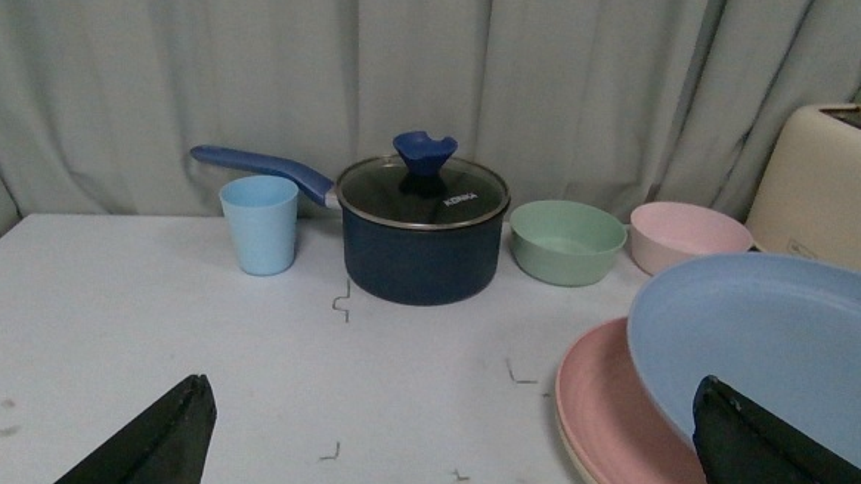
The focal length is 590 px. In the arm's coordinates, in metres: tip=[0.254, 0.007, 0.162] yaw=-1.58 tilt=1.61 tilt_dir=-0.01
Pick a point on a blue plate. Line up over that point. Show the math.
Blue plate: at (758, 320)
Where the gripper would land: below the picture
Error right in the picture ≈ 0.267 m
Error up in the picture ≈ 0.271 m
Picture right, in the arm's axes = (cos(yaw), sin(yaw)) = (cos(-1.58), sin(-1.58)) = (-0.009, -1.000)
Picture up, in the arm's axes = (-sin(yaw), cos(yaw)) = (1.000, -0.009)
Move = error right · picture right + error up · picture up = 0.267 · (-0.009, -1.000) + 0.271 · (1.000, -0.009) = (0.269, -0.269) m
New position = tip + move = (0.254, 0.007) + (0.269, -0.269) = (0.523, -0.262) m
Length of the move = √(0.269² + (-0.269)²) = 0.380 m
Lined up to begin with (within 0.02 m)? 0.380 ≥ 0.02, so no
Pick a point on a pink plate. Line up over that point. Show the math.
Pink plate: at (640, 468)
Where the gripper would land: below the picture
Error right in the picture ≈ 0.167 m
Error up in the picture ≈ 0.196 m
Picture right, in the arm's axes = (cos(yaw), sin(yaw)) = (cos(-1.58), sin(-1.58)) = (-0.009, -1.000)
Picture up, in the arm's axes = (-sin(yaw), cos(yaw)) = (1.000, -0.009)
Move = error right · picture right + error up · picture up = 0.167 · (-0.009, -1.000) + 0.196 · (1.000, -0.009) = (0.194, -0.169) m
New position = tip + move = (0.254, 0.007) + (0.194, -0.169) = (0.448, -0.162) m
Length of the move = √(0.194² + (-0.169)²) = 0.257 m
Lined up to begin with (within 0.02 m)? 0.257 ≥ 0.02, so no
